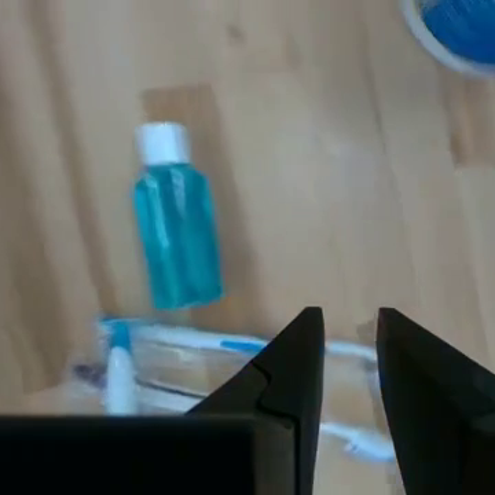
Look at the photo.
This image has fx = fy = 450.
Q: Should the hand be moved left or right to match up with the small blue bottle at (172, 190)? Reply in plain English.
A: Going by the photo, left.
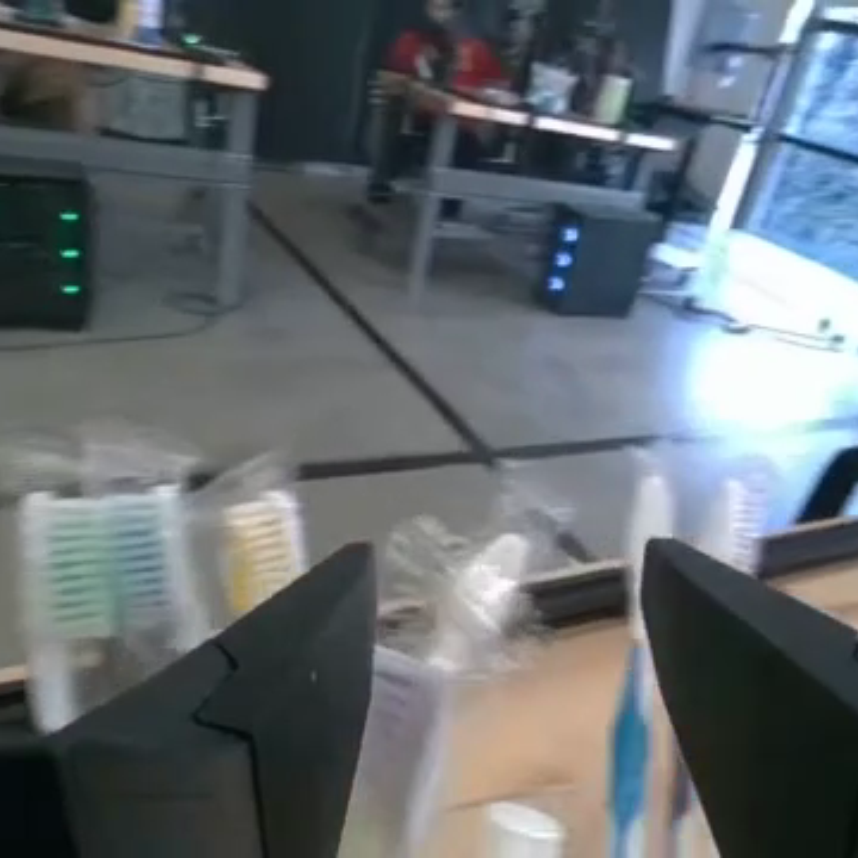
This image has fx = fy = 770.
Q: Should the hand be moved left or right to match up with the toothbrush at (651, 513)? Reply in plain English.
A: Going by the photo, right.
